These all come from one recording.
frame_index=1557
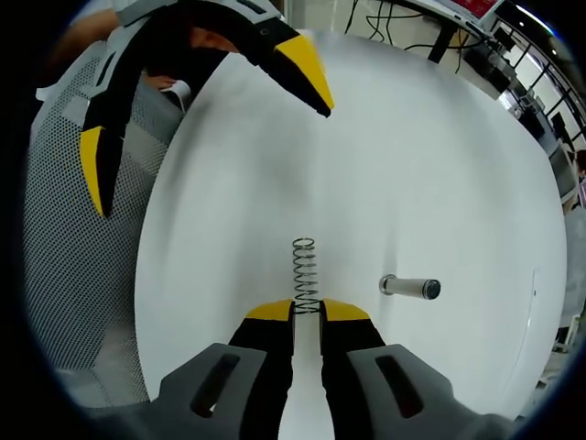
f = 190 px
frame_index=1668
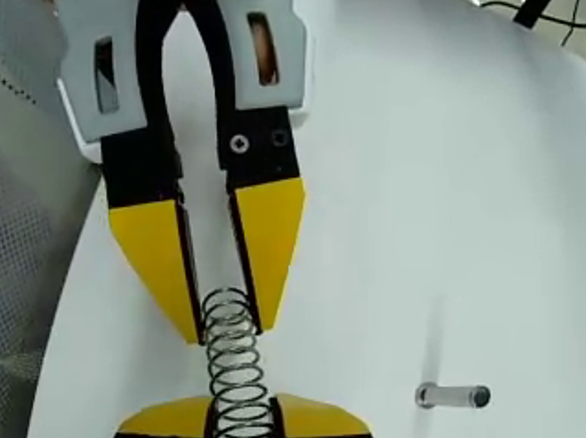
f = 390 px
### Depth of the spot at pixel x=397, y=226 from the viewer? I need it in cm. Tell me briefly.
Estimated at 25.4 cm.

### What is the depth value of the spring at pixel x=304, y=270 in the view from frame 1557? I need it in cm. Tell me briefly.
It's roughly 13.8 cm from the lens.

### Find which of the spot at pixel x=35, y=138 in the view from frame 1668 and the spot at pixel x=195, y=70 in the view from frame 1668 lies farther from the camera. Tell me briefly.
The spot at pixel x=195, y=70 in the view from frame 1668 is the more distant one.

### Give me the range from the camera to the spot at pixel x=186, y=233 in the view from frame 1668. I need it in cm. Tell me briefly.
The spot at pixel x=186, y=233 in the view from frame 1668 sits about 12.8 cm away.

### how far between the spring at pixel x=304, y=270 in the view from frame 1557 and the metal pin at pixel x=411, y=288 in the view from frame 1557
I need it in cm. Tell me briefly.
Roughly 7.5 cm in a straight line.

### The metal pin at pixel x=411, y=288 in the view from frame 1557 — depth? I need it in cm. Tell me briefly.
Roughly 9.6 cm from the viewpoint.

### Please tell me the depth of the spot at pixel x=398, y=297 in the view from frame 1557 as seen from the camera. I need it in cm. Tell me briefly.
Depth: 13.3 cm.

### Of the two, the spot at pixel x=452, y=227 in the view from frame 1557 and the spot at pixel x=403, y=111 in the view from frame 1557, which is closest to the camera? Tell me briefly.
The spot at pixel x=452, y=227 in the view from frame 1557 is closer.

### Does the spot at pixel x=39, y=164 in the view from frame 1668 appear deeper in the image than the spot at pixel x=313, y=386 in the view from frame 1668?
yes

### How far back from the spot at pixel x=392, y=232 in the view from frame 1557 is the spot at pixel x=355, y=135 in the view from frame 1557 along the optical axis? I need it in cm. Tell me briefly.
That's about 2.5 cm.

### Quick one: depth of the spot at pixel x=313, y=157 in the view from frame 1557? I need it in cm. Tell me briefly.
16.4 cm from the camera.

